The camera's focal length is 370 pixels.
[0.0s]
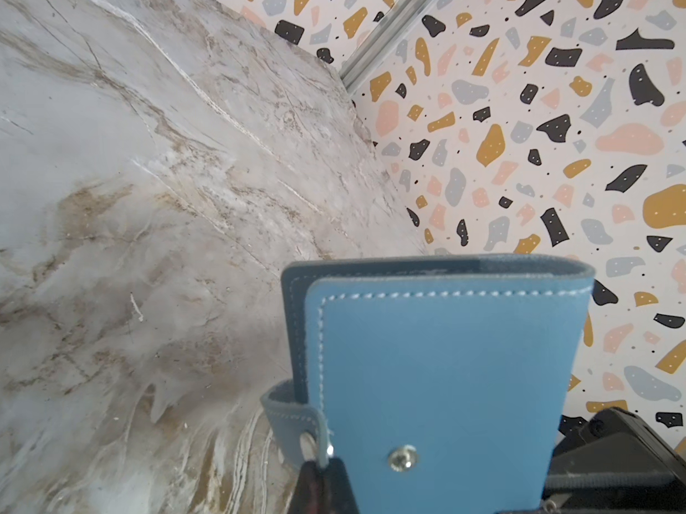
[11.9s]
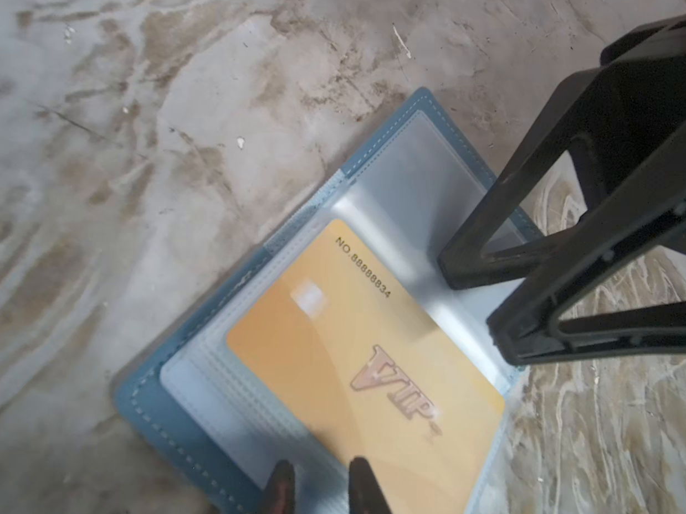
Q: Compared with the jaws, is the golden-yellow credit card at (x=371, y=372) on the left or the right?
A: Right.
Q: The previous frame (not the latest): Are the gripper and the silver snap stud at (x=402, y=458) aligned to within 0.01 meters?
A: No.
